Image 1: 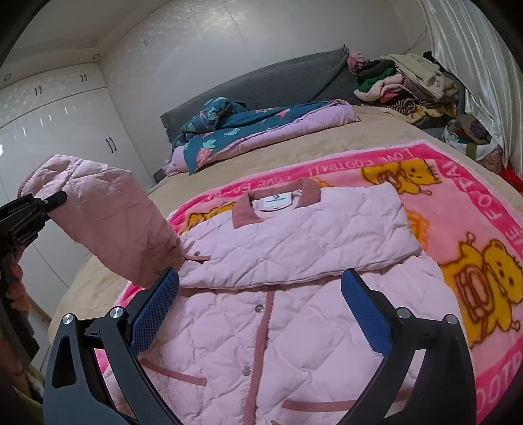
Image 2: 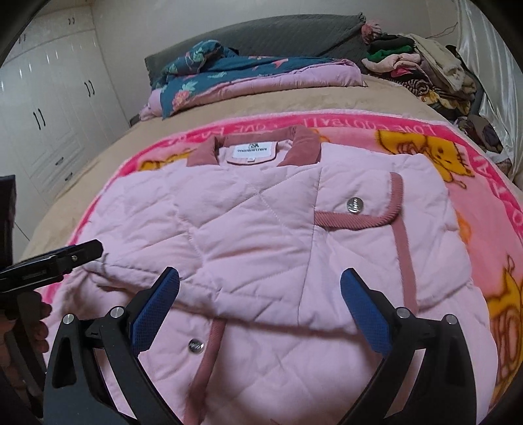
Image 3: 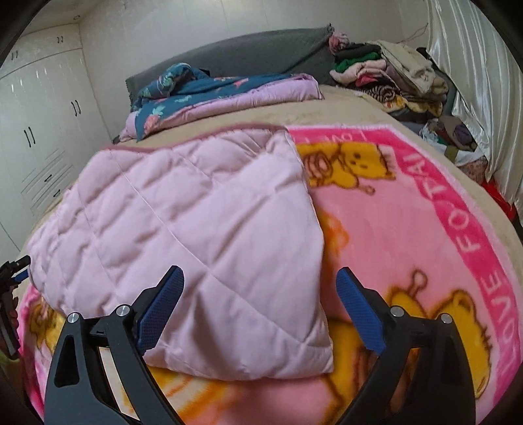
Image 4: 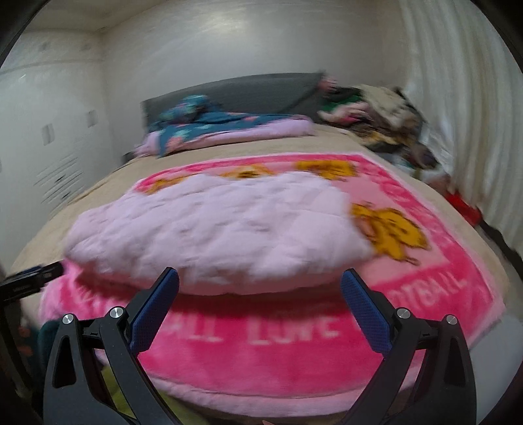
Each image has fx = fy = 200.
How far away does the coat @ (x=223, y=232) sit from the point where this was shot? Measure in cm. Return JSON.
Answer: {"result_cm": 26.8}
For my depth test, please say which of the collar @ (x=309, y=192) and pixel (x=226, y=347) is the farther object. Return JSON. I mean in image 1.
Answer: {"result": "collar @ (x=309, y=192)"}
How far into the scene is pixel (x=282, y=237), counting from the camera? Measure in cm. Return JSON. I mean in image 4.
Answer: {"result_cm": 25.8}
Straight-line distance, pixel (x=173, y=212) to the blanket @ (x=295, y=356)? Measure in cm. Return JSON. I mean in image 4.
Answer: {"result_cm": 27.8}
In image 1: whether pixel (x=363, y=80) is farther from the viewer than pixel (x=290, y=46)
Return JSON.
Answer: {"result": false}
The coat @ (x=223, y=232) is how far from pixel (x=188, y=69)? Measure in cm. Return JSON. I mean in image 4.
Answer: {"result_cm": 252.8}
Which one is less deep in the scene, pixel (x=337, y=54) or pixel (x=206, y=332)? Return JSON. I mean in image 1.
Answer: {"result": "pixel (x=206, y=332)"}
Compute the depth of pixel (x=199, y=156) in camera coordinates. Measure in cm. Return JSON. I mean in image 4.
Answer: {"result_cm": 116.4}
